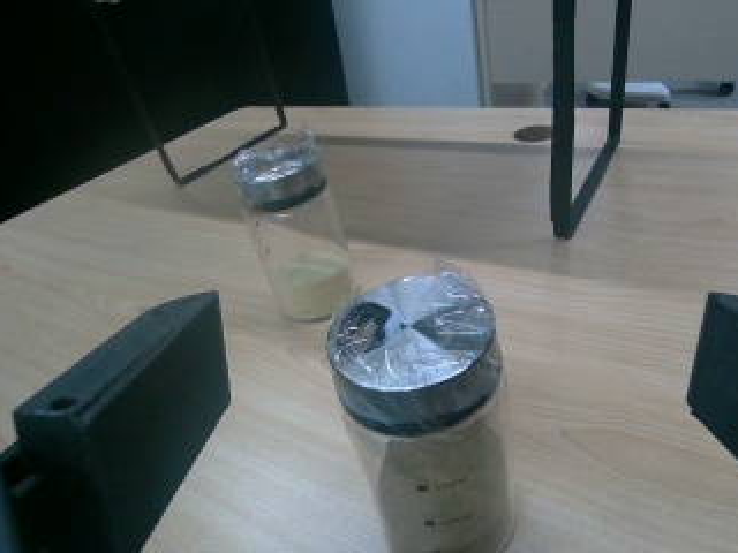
> Which one is farther, camera-wise: point (61, 349) or point (63, 74)?
Point (63, 74)
> How far is point (501, 266) from me, looking through this camera, in cm?
Approximately 42.8 centimetres
> Tell me how far into the scene point (706, 385) sits, measured from the camera. (in cm)
Approximately 8.5 centimetres
> How far back from the lens is point (220, 399), in cm?
Approximately 9.7 centimetres
> How far does the camera sit from point (351, 220), in cm?
Approximately 55.9 centimetres
